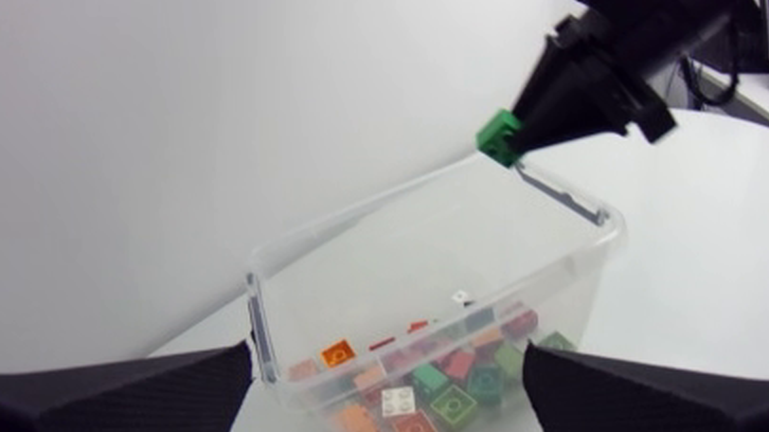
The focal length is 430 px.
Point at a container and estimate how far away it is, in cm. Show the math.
Position in the image: (406, 294)
Opposite edges: (394, 190), (491, 414)
Size in pixels = sqrt((491 - 394)^2 + (414 - 190)^2) = 244 px
Actual size ≈ 22.8 cm
Distance = focal length * actual size / size in pixels = 430 * 22.8 / 244 = 40.2 cm
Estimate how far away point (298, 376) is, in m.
0.303
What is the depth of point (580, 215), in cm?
34.3
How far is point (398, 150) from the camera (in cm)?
75.3
